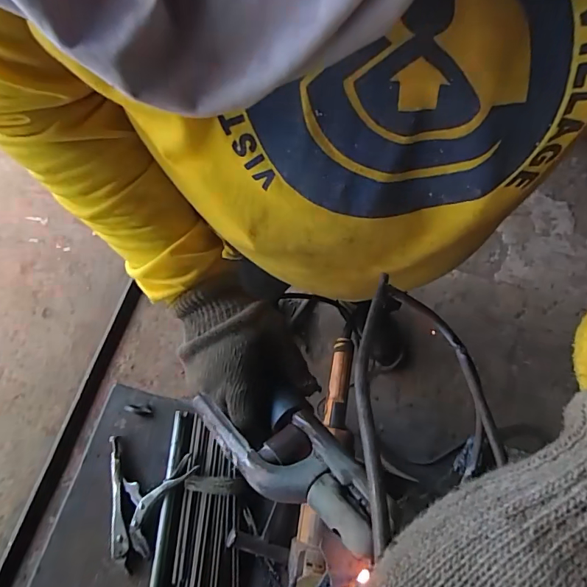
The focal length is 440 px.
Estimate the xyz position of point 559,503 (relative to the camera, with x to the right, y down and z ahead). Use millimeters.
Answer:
(57, 45, 93)

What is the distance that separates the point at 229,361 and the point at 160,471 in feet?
1.21

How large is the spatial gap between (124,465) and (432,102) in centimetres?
62.2

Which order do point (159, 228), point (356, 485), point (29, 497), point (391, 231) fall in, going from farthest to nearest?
point (29, 497) > point (159, 228) > point (356, 485) > point (391, 231)

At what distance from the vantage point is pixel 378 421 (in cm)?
111.5

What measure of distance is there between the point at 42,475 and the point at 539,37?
1.28 meters

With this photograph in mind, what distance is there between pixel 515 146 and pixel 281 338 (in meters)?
0.23

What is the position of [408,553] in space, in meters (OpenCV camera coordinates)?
(0.027, 0.061, 0.102)

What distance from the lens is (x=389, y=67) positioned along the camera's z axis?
19.1 cm

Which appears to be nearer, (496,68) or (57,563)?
(496,68)

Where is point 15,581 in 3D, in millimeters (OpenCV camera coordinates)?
(-653, 676, 1030)

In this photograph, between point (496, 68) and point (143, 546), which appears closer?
point (496, 68)

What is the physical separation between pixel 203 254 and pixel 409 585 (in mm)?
300

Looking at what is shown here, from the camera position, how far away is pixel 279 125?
0.23m

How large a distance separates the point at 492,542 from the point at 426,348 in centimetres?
116.8

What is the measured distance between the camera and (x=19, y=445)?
1.14 meters

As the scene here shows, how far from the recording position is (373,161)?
22.2cm

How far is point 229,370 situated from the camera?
0.34 m

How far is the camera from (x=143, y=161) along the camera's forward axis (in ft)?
1.10

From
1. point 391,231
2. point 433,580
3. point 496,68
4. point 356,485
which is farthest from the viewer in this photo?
point 356,485

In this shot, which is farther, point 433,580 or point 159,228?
point 159,228

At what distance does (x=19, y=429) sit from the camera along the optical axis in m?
1.16

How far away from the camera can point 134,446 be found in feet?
2.09
